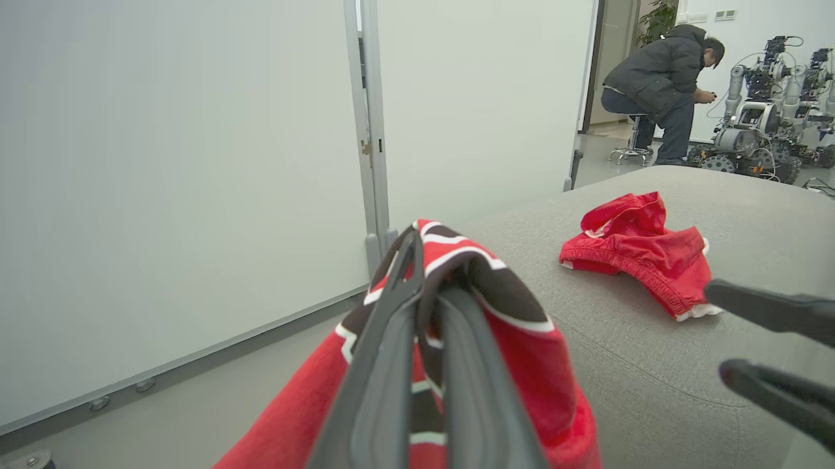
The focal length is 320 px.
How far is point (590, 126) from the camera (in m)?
4.44
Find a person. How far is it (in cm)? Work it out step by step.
Pixel: (659, 84)
Opposite edges: (614, 68), (695, 103)
Span in pixels = √((695 - 614)² + (103 - 68)²) = 88 px
True span ≈ 61.8 cm
Distance from the camera = focal length × true span / span in pixels = 320 × 61.8 / 88 = 224.7 cm
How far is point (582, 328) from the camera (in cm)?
40.6
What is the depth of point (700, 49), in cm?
210.0
